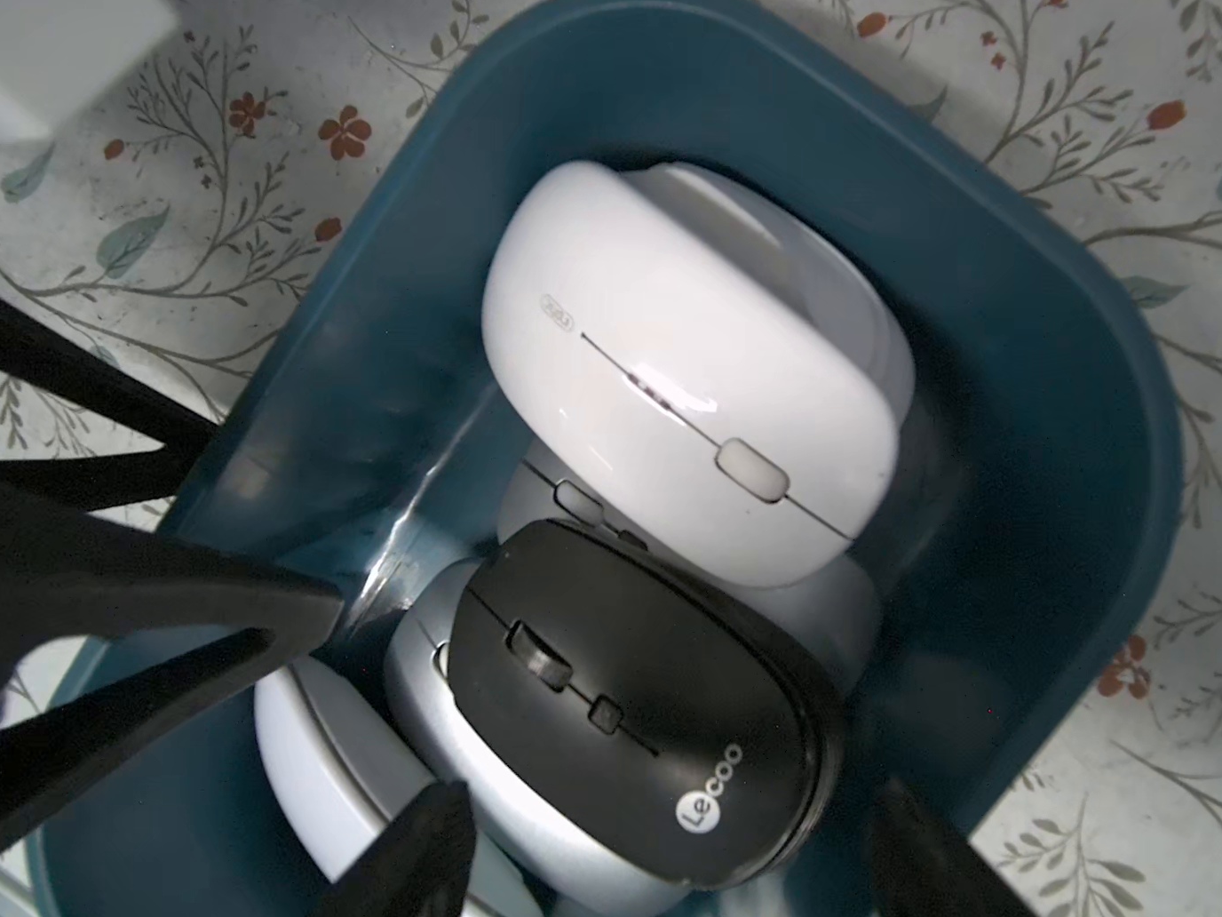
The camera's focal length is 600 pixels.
Planning a pinch grasp on the white mice located at <669, 368>: how wide is it?
Options: 14 centimetres | 7 centimetres | 21 centimetres | 10 centimetres

10 centimetres

Is the breadth of the black mouse located at <651, 705> smaller than 10 centimetres?
Options: Yes | No

Yes

how long is the thing, the black mouse located at <651, 705>
Options: 2 centimetres | 9 centimetres | 6 centimetres | 3 centimetres

9 centimetres

Give me the direct distance from the black mouse located at <651, 705> to the white mice located at <669, 368>.
Options: 7 centimetres | 4 centimetres | 14 centimetres

7 centimetres

